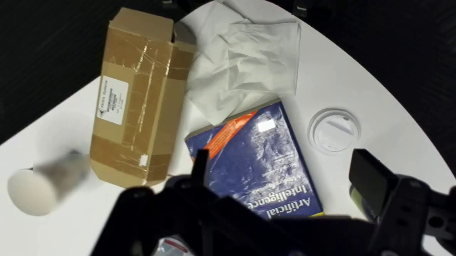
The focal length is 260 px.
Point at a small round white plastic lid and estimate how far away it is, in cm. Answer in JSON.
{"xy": [32, 192], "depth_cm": 43.9}
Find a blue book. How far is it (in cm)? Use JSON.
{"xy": [257, 173], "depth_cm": 46.6}
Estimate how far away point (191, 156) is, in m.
0.47
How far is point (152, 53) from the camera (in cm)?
41.4
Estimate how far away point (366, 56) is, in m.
1.15
